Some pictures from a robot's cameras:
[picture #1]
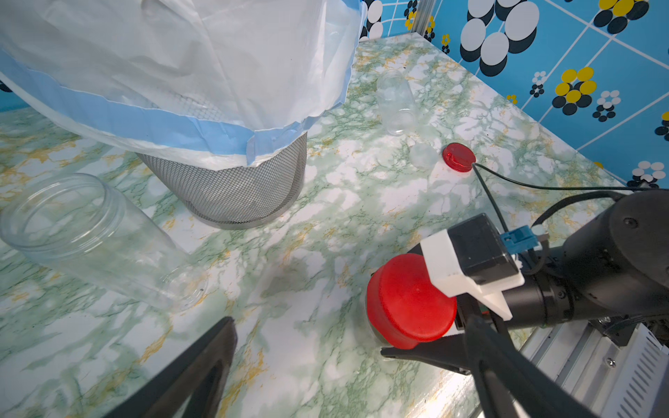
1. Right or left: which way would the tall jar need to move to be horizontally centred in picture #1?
right
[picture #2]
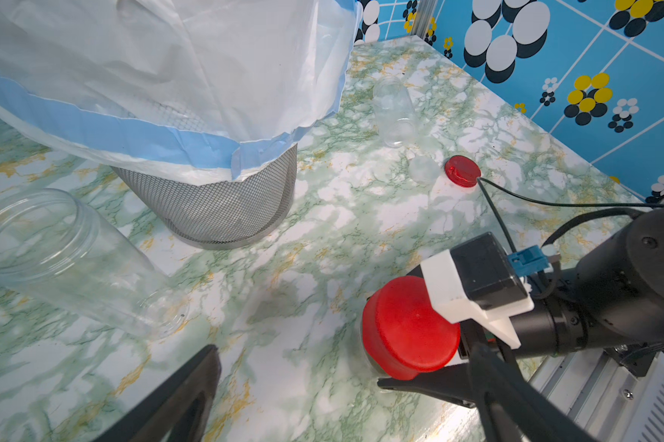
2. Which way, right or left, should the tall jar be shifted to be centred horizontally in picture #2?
right
